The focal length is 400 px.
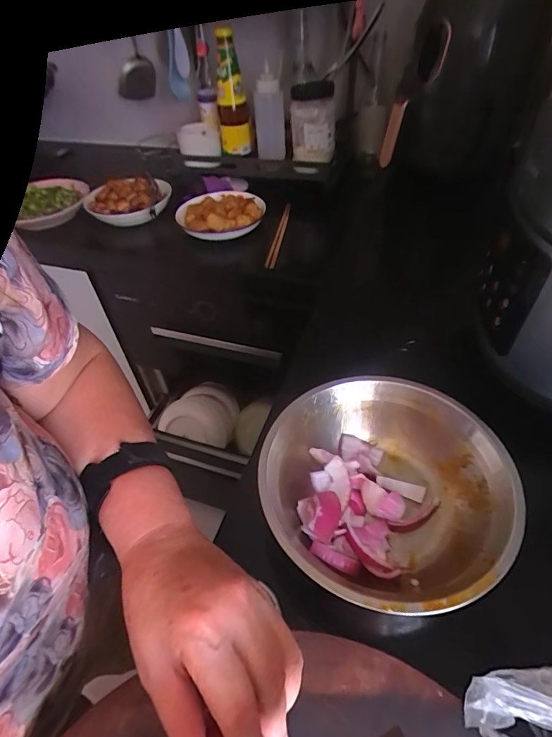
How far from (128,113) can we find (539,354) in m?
1.278

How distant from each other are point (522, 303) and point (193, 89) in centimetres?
99.2

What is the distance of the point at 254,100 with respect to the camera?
35.65 inches

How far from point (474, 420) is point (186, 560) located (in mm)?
269

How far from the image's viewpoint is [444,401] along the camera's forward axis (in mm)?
380

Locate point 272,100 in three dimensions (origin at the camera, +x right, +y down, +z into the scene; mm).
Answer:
(-8, -587, 881)

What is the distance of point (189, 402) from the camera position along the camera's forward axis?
1233 millimetres

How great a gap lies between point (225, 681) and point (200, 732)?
1.93 inches

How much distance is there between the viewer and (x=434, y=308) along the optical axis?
1041 millimetres

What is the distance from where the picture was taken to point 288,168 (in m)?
0.959

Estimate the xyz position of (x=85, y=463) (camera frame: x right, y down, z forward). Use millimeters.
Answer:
(-148, 73, 312)

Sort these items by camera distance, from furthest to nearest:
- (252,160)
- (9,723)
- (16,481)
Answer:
(252,160)
(9,723)
(16,481)

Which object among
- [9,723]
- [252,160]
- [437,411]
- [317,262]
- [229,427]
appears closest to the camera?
[9,723]

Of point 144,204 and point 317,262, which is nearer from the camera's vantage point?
point 144,204

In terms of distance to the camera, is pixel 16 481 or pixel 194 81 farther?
pixel 194 81

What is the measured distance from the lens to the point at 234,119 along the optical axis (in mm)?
909

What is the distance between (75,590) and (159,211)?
848mm

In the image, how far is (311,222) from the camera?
1.027m

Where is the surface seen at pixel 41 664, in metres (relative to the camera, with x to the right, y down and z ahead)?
(-0.153, 0.193, 0.262)

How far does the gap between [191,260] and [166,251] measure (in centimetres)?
6.2

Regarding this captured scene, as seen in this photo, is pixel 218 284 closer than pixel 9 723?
No

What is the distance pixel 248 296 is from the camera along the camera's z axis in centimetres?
94.6

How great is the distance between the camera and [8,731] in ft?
0.806
